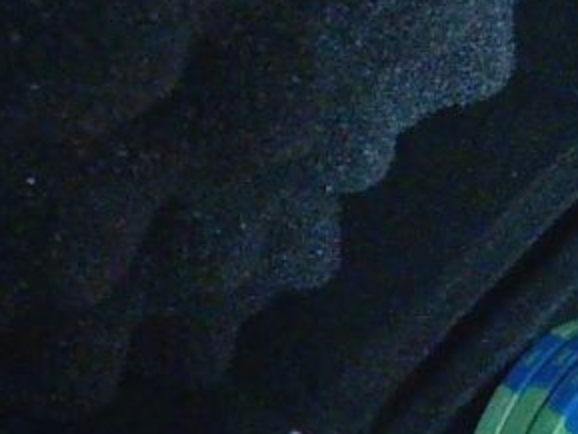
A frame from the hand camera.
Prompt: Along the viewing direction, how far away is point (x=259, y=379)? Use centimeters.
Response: Approximately 10.7 centimeters

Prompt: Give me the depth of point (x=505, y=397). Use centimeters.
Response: Approximately 9.8 centimeters

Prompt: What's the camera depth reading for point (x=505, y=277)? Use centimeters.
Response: Approximately 10.5 centimeters

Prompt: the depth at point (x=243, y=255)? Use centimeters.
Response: Approximately 8.6 centimeters

